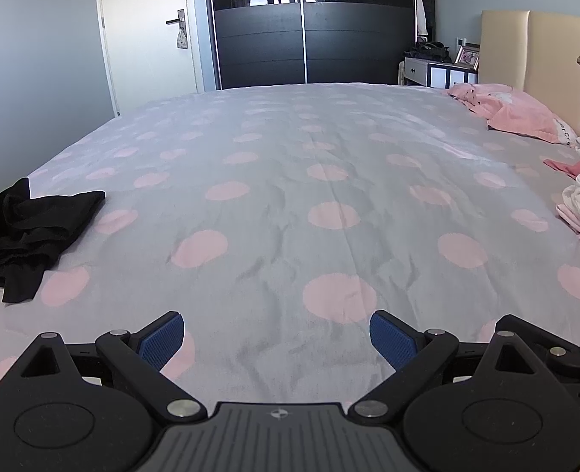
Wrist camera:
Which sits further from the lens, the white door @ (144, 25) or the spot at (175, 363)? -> The white door @ (144, 25)
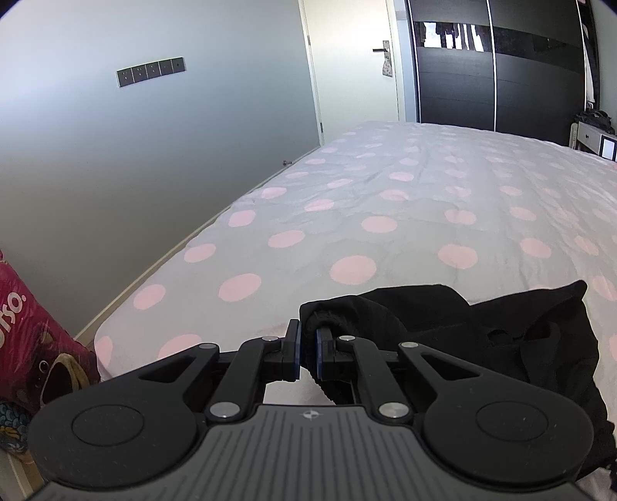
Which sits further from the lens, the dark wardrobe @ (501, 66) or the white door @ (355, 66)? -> The white door
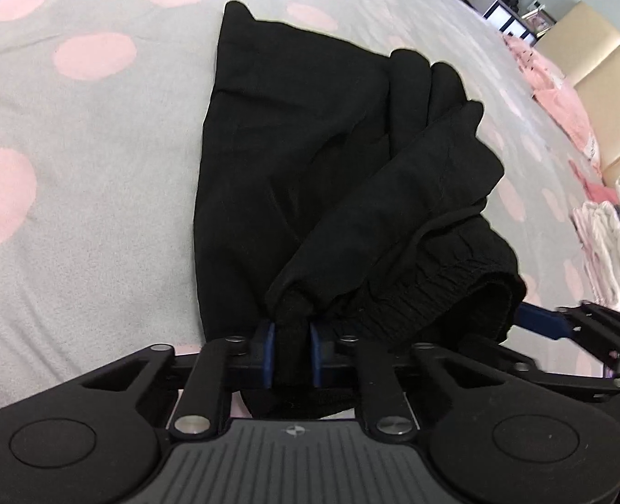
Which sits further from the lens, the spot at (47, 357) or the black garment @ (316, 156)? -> The black garment @ (316, 156)
